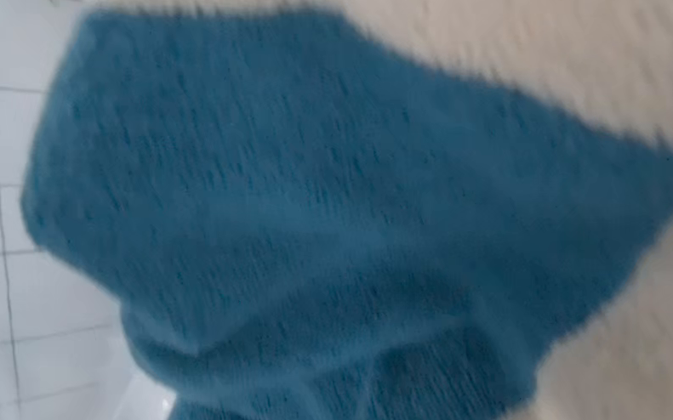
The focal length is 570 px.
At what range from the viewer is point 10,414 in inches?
23.01

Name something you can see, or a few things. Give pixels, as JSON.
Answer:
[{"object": "towel", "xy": [345, 229]}]

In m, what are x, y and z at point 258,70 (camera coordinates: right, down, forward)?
(-0.013, -0.021, 0.099)

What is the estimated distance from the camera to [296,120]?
0.100m

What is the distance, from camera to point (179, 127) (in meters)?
0.103

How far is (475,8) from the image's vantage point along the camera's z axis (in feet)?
0.262

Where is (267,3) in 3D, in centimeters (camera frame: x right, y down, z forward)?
(-1.0, -3.0, 9.5)

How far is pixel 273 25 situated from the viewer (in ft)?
0.315

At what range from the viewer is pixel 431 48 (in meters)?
0.085

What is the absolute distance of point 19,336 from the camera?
583mm

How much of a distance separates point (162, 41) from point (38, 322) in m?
0.575

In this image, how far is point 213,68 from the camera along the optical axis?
0.100 meters
